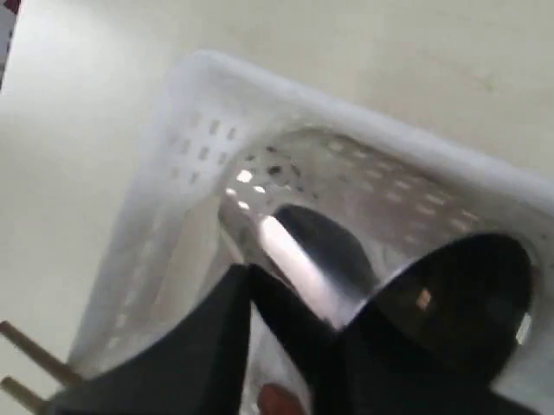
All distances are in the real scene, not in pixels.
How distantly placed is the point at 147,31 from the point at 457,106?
21.8cm

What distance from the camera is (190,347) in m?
0.07

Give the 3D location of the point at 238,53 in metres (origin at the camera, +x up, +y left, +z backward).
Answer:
(0.075, 0.020, -0.232)

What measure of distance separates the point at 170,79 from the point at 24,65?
0.821 ft

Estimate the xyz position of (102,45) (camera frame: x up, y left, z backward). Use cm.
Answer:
(11.2, 13.3, -33.1)

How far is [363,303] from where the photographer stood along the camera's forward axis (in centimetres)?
9.1

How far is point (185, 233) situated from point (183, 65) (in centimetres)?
10.2

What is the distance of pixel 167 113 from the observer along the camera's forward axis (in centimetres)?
26.9

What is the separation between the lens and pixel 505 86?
14.9 centimetres

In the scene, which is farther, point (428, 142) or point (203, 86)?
point (203, 86)

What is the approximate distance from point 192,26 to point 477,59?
170 millimetres

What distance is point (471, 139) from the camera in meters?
0.15

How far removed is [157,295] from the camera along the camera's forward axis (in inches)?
10.14

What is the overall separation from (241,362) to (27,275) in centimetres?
34.8

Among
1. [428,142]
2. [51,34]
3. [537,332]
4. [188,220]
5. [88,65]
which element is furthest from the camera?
[51,34]

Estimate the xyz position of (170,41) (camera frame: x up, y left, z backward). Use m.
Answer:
(0.096, 0.068, -0.274)

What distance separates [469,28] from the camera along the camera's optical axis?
15.7 cm

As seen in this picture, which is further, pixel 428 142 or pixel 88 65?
pixel 88 65

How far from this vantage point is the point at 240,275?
111 millimetres

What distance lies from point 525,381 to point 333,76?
0.14m

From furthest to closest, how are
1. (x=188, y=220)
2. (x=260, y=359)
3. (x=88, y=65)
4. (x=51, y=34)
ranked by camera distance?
(x=51, y=34)
(x=88, y=65)
(x=188, y=220)
(x=260, y=359)

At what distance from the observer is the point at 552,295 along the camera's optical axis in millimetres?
132
